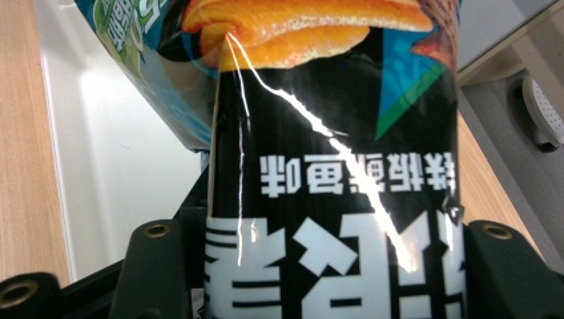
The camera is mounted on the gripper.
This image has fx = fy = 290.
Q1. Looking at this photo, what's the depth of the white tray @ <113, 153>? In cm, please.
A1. Roughly 25.1cm.

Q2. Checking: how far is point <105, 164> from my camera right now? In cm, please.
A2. Roughly 24.6cm.

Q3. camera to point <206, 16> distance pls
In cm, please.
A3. Roughly 6.4cm.

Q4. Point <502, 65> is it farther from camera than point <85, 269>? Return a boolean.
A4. True

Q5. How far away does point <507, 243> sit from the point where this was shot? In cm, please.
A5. Roughly 6.7cm.

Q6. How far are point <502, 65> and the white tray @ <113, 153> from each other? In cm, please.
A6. Roughly 170.2cm.

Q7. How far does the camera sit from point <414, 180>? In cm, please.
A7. Roughly 6.0cm.

